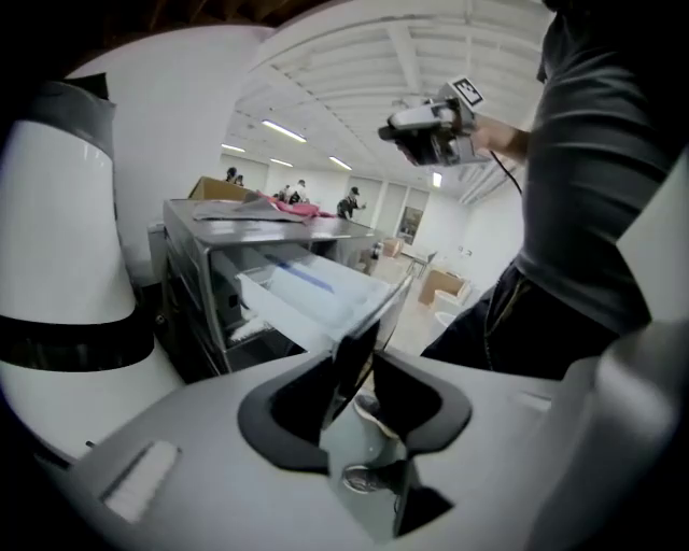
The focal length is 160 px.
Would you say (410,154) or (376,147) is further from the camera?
(376,147)

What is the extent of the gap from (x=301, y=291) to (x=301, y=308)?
0.023 metres

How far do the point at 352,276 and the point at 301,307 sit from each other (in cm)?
9.2

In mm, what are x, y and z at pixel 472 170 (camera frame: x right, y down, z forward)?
(2488, -2068, 2411)

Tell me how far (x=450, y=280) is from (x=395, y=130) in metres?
2.833

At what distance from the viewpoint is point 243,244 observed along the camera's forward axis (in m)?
0.153

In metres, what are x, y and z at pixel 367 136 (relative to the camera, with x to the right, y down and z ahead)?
(0.441, -2.891, 2.764)

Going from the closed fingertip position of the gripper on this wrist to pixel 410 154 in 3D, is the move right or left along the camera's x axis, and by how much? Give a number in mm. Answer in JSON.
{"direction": "right", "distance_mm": 113}

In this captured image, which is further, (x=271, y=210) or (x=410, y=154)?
(x=271, y=210)

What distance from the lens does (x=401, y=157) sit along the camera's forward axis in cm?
332.7

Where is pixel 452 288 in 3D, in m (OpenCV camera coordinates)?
(1.816, 0.246, 2.486)

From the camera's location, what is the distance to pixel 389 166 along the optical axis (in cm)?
408.3

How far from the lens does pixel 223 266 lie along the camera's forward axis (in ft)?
0.486

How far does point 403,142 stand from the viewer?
239 millimetres

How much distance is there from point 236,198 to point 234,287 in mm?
1092

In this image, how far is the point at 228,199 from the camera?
0.865 meters

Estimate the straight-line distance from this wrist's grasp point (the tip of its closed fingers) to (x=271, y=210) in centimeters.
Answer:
40.2

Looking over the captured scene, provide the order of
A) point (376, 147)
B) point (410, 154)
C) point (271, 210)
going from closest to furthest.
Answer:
1. point (410, 154)
2. point (271, 210)
3. point (376, 147)

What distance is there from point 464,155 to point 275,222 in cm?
36.5

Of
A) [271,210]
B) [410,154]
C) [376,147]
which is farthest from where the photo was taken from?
[376,147]

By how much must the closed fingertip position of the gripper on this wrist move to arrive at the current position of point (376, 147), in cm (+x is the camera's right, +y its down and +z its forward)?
(68.4, -300.6, 307.5)

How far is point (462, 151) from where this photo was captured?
0.678ft

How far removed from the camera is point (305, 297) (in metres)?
0.208

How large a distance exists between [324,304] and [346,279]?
0.065m

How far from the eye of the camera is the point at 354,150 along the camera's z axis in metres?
3.552

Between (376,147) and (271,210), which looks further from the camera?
(376,147)
